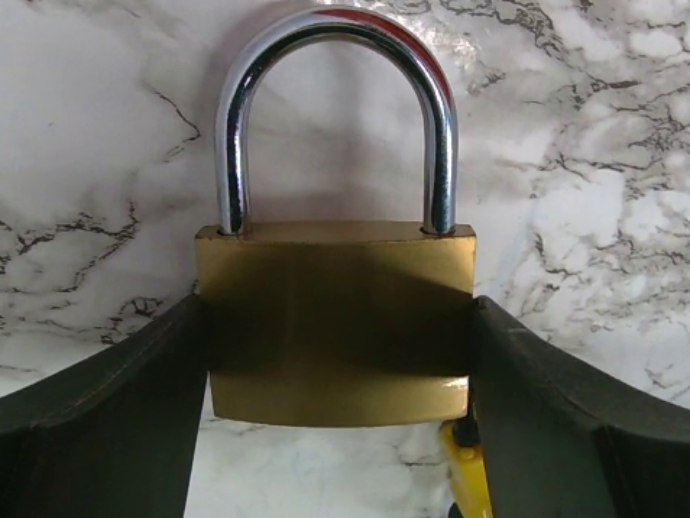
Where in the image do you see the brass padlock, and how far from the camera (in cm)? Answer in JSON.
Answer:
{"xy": [336, 314], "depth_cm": 13.4}

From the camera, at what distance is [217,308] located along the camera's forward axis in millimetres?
137

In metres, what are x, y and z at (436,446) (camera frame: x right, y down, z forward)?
(0.035, 0.072, 0.219)

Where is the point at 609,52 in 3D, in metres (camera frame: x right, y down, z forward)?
(0.082, -0.064, 0.170)

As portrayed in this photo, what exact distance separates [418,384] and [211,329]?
0.174 feet

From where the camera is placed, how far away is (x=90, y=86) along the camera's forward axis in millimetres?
121

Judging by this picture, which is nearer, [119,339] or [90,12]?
[90,12]

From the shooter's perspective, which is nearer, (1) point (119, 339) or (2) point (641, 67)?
(1) point (119, 339)

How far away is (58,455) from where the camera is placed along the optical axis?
7.3cm

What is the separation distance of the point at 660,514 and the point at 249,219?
105 mm

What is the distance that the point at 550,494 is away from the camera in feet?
0.262

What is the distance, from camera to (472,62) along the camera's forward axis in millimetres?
153

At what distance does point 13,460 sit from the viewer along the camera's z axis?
0.064 meters

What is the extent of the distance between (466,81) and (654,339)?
16.3 centimetres

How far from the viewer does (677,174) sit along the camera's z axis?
20.6cm

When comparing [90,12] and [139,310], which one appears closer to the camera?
[90,12]

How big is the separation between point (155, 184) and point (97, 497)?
74mm

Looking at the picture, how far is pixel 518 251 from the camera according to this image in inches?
7.54
